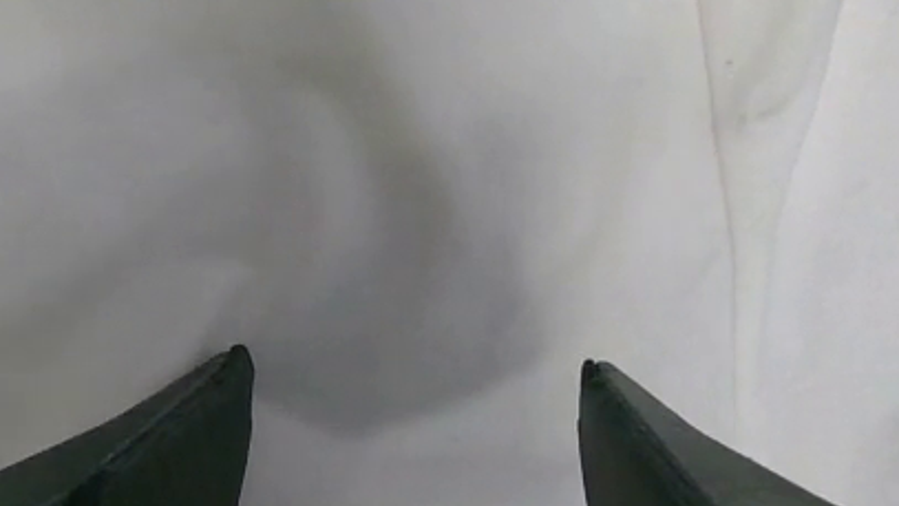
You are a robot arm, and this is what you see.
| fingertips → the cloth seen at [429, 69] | 58 mm |
